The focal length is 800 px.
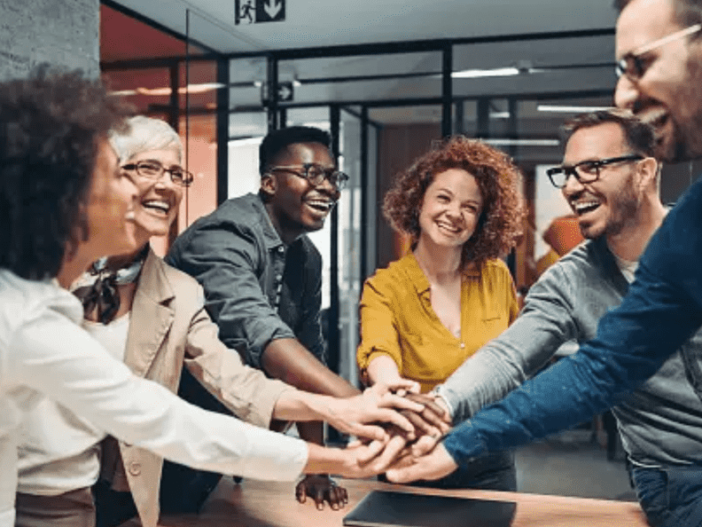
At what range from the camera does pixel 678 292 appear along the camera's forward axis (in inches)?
63.4

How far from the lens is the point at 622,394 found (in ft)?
6.55

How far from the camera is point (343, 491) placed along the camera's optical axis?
2.13 meters

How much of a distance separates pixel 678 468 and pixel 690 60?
3.47 feet

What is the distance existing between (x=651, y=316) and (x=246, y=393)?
0.97m

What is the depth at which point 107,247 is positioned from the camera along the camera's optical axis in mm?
1481

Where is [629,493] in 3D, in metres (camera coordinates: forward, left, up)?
(4.55, -1.61, -1.33)

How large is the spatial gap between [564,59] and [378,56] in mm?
1037

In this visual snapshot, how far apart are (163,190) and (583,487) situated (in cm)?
346

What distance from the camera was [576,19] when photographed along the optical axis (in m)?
4.22

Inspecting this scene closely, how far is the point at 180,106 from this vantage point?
135 inches

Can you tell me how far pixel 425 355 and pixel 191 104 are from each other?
1.60 m

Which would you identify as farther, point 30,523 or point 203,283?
point 203,283

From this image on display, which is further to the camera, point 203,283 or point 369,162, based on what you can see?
point 369,162

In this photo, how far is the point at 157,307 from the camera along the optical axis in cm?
192

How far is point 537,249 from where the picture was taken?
365 centimetres

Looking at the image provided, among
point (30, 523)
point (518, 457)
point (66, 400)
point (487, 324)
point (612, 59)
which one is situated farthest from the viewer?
point (518, 457)

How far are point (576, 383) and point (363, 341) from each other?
0.88m

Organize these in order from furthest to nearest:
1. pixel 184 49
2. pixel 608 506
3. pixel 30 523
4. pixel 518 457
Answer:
pixel 518 457 > pixel 184 49 > pixel 608 506 > pixel 30 523

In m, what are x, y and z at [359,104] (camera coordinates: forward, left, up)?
(4.54, -0.05, 0.91)

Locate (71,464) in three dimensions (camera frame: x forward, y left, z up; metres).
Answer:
(1.72, 0.60, -0.43)

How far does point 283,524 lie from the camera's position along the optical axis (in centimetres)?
197

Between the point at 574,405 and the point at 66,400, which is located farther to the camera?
the point at 574,405
